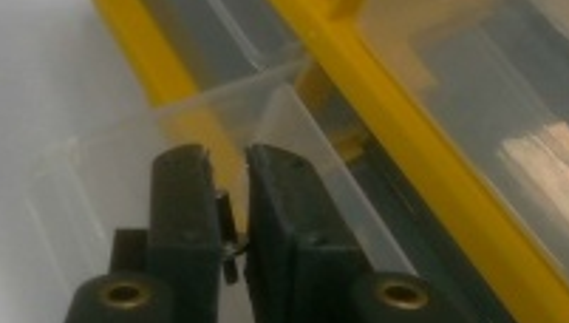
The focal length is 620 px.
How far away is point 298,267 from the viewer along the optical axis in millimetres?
79

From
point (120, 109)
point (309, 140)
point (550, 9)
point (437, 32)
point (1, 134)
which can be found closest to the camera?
point (550, 9)

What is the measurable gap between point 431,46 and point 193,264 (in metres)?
0.102

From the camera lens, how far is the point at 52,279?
0.765 ft

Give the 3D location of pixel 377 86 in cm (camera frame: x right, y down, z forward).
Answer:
(2.3, -2.0, 16.8)

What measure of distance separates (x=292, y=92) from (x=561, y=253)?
0.079 meters

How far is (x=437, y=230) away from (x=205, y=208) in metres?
0.103

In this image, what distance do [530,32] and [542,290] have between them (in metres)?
0.056

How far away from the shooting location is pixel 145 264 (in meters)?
0.083

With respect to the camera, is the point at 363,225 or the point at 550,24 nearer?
the point at 550,24

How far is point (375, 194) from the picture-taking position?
18.3 centimetres

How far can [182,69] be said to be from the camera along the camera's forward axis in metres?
0.275

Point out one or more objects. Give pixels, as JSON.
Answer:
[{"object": "small dark screw", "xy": [227, 236]}]

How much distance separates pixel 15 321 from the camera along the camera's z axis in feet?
0.723

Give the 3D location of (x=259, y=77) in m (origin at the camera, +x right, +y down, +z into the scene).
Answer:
(-0.008, -0.024, 0.177)

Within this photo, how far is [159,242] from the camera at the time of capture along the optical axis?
77mm

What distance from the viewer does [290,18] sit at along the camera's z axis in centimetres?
18.4

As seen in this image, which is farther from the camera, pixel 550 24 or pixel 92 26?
pixel 92 26
